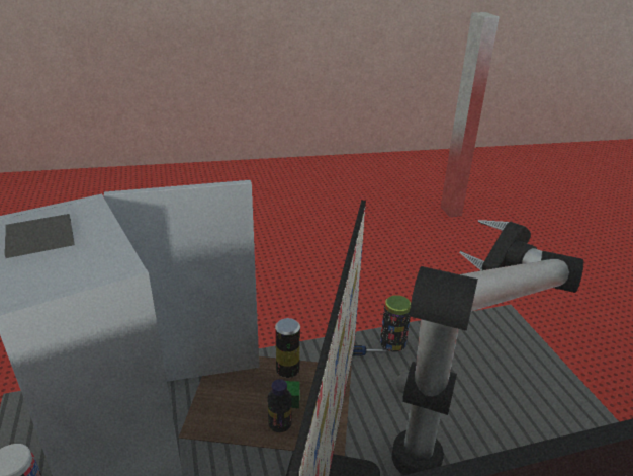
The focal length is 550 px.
Please report the distance between the lens and the jar at [395, 323]. Round it. Answer in a sentence.

The z-distance from the camera to the jar at [395, 323] is 1.25 metres.

From this vantage point, how far off is the bottle at [279, 407]? Round it. Answer in a sentence.

From the lens, the bottle at [279, 407] is about 1.05 metres away.

Distance of the tile at [38, 235] from the lens? Round it. Answer in a sentence.

In this image, the depth of the tile at [38, 235] is roughly 0.81 metres.

Compute the norm of the vector from the tile at [38, 235] to the jar at [395, 323]. Round it. Answer in a sentence.

The estimated distance from the jar at [395, 323] to the tile at [38, 235] is 0.76 metres.

